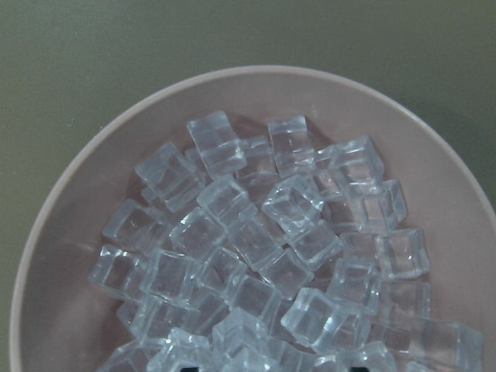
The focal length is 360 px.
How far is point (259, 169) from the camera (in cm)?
18.7
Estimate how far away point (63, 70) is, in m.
0.24
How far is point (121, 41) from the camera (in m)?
0.25
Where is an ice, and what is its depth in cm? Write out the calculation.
Position in the image: (215, 139)
Endpoints: (205, 116), (231, 172)
Size in the image = √((231 - 205)² + (172 - 116)²) = 62 px
Actual size ≈ 3.1 cm
Depth = focal length × actual size / size in the image = 360 × 3.1 / 62 = 18.0 cm
